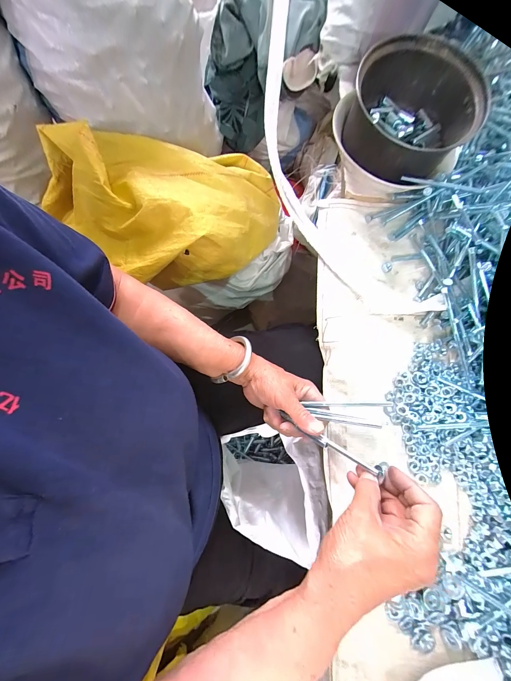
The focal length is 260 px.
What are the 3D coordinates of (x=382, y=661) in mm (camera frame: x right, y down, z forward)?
(140, 357, 286)

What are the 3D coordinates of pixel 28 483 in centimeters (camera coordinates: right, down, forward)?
(-13.1, 8.3, 14.9)

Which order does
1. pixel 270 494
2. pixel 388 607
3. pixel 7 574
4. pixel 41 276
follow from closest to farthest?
pixel 7 574 < pixel 41 276 < pixel 388 607 < pixel 270 494

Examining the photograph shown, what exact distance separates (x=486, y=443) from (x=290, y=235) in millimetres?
494

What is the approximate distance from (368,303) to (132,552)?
0.381 meters

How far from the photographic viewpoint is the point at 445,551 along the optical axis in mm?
314

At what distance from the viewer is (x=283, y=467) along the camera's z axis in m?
0.587

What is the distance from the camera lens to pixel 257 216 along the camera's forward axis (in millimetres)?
505

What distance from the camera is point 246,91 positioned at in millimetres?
590

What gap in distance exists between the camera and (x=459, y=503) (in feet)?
1.076

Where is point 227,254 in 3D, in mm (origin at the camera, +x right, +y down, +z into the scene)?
(-50, -153, 457)

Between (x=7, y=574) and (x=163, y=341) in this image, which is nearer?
(x=7, y=574)

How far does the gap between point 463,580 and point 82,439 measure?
43.6 cm

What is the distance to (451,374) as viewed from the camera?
0.362 meters

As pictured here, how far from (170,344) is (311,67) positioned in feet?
2.123

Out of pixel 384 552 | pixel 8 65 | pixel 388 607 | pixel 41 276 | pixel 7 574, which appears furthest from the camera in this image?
pixel 8 65

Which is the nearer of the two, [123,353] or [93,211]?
[123,353]

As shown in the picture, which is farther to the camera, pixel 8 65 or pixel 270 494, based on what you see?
pixel 270 494

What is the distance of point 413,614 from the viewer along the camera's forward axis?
0.292 metres

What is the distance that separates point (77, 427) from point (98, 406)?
2.2cm

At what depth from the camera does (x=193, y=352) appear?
337mm

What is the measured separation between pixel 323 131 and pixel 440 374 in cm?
61.1

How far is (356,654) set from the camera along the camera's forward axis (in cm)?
28.9
